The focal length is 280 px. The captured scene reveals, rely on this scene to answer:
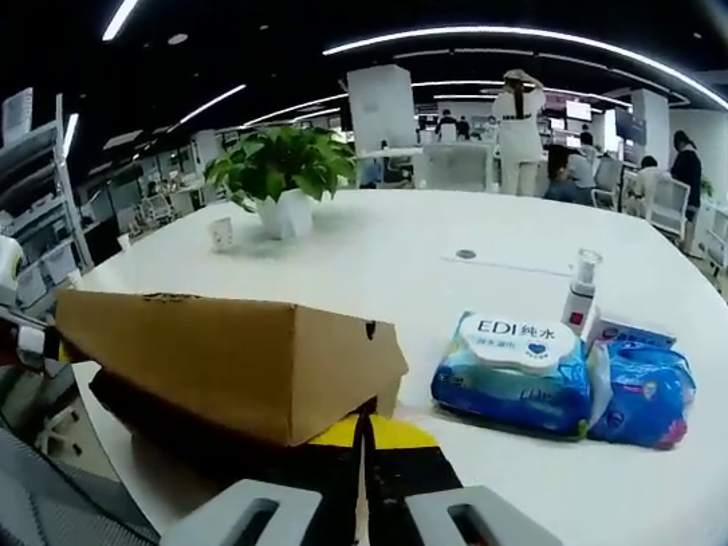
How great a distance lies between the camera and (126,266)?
0.813 metres

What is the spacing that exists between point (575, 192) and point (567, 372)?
288.5 cm

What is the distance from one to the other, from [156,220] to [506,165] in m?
5.447

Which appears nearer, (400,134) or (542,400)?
(542,400)

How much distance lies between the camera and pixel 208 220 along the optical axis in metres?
1.197

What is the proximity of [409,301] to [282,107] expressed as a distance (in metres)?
6.187

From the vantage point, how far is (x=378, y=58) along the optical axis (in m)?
4.219

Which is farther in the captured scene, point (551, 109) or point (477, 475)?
point (551, 109)

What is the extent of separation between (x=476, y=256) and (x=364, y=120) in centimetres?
522.9

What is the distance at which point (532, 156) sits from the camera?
2.169 m

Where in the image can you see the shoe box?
(191, 411)

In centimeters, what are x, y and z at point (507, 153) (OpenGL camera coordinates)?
(133.9, 113.2, -224.9)

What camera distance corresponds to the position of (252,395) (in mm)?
75

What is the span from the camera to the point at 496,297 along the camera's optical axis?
385 millimetres

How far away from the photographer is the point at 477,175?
65.79 inches

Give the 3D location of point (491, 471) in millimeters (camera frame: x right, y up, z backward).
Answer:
(102, -157, -168)

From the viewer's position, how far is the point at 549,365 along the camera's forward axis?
0.581ft

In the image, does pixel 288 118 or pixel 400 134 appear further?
pixel 288 118
